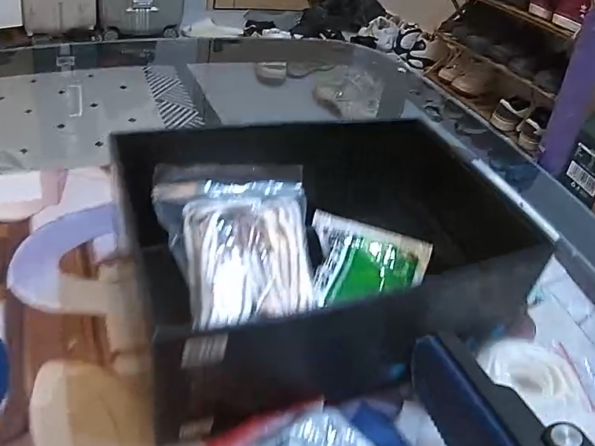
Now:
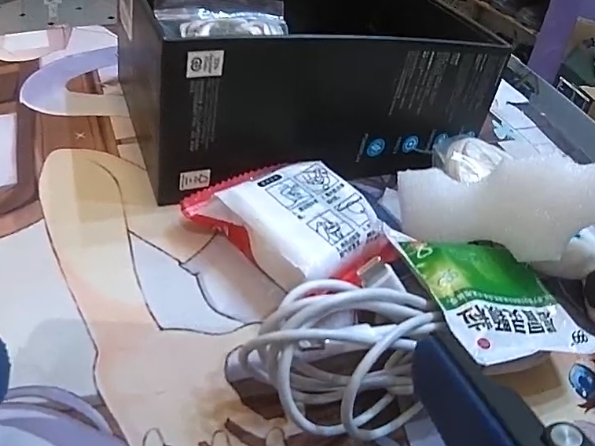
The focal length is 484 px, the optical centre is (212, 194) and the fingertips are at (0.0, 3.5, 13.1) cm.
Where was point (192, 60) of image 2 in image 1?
[189, 349]
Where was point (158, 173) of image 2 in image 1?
[156, 425]
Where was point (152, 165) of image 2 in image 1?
[150, 408]
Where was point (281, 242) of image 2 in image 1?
out of view
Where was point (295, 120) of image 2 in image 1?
[308, 364]
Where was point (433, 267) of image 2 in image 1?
out of view
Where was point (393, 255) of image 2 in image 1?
out of view
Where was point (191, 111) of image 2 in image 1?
[189, 382]
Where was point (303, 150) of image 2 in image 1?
[317, 384]
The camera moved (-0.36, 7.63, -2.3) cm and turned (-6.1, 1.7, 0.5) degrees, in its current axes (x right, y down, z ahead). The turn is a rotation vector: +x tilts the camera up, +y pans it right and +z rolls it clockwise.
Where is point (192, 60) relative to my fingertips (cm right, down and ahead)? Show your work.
In image 1: (189, 349)
Lens distortion: small
Corrected for the turn = (189, 349) rotated by (6.1, -1.7, -0.5) degrees = (177, 294)
Parallax in y = 294 - 60 = 234 px
Pixels from centre = 294 - 194 = 100 px
Depth = (focal length × move down - pixels from centre × move ahead) / parallax = (484 × 7.63 - 100 × (-2.3)) / 234 = (3692.92 - (-230)) / 234 = 3922.92 / 234 = 16.8 cm
Right of the camera = (x - centre x) × depth / focal length = (192 - 212) × 16.8 / 484 = -0.7 cm
Down from the camera = (y - centre y) × depth / focal length = (60 - 194) × 16.8 / 484 = -4.7 cm
From the fingertips = (right, down, depth) - fingertips = (-0.7, -4.7, 16.8) - (0.0, 3.5, 13.1) = (-0.7, -8.2, 3.7) cm
Would closing now pinch that exact spot? no
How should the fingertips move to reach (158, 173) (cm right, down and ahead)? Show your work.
In image 1: (156, 425)
Lens distortion: too large to triangulate
Depth ≈ 19.5 cm
Right of the camera = (x - centre x) × depth / focal length = (158 - 212) × 19.5 / 484 = -2.2 cm
Down from the camera = (y - centre y) × depth / focal length = (173 - 194) × 19.5 / 484 = -0.8 cm
From the fingertips = (right, down, depth) - fingertips = (-2.2, -0.8, 19.5) - (0.0, 3.5, 13.1) = (-2.2, -4.3, 6.4) cm
Would closing now pinch that exact spot? no
